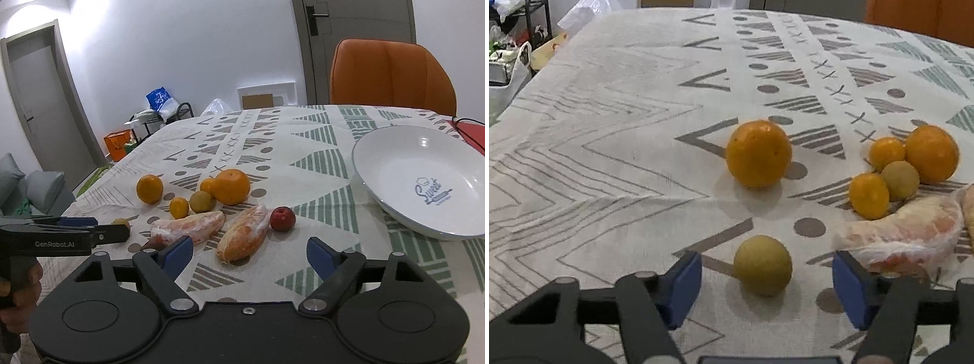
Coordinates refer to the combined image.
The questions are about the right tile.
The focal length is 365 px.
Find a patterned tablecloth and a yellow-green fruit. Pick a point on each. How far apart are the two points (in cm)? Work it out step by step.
Patterned tablecloth: at (617, 119), depth ≈ 24.7 cm
Yellow-green fruit: at (764, 270), depth ≈ 15.8 cm
Offset across the image ≈ 13.6 cm
Depth offset = 24.7 − 15.8 = 8.9 cm
Distance = √(offset across the image² + depth offset²) = √(13.6² + 8.9²) = 16.3 cm
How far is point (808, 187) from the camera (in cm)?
22.8
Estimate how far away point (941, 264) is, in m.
0.192
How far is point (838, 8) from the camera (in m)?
1.632
